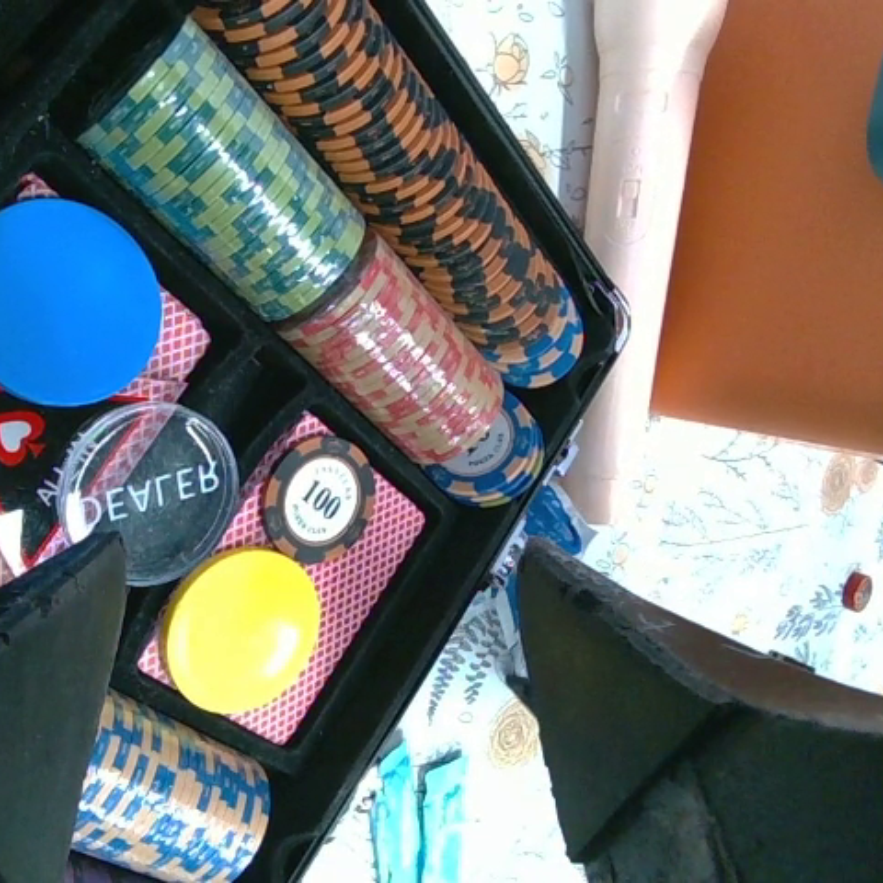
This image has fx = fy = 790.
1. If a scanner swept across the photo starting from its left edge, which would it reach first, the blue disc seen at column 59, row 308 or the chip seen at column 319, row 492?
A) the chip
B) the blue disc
B)
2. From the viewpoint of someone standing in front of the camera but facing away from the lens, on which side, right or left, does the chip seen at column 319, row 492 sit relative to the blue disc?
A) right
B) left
A)
